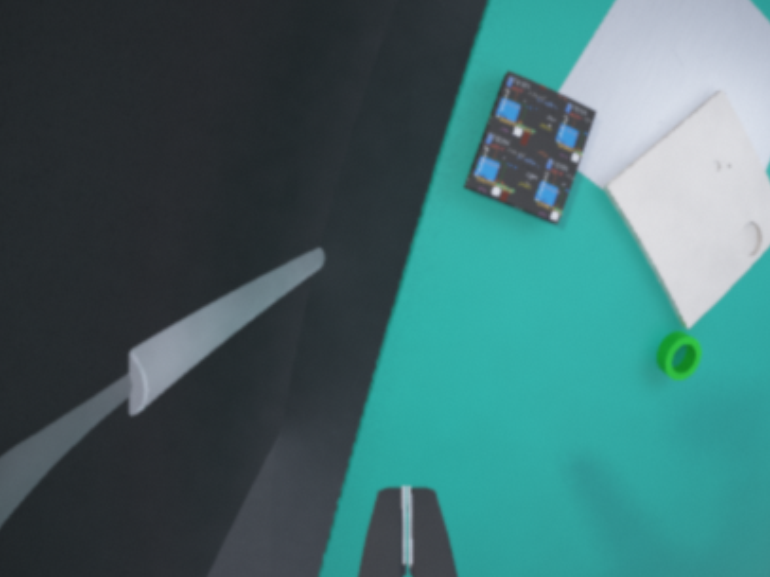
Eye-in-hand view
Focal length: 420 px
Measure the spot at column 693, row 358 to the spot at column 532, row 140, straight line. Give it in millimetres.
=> Roughly 271 mm
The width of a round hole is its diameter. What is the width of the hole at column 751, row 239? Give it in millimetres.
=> Roughly 37 mm
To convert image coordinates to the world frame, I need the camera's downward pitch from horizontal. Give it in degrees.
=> Roughly 78 degrees
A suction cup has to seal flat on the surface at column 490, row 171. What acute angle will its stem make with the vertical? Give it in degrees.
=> Roughly 0 degrees
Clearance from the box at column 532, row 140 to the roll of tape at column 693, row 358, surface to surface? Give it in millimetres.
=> Roughly 172 mm
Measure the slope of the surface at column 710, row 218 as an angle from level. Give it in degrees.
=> Roughly 0 degrees
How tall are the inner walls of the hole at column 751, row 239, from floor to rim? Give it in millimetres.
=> Roughly 8 mm
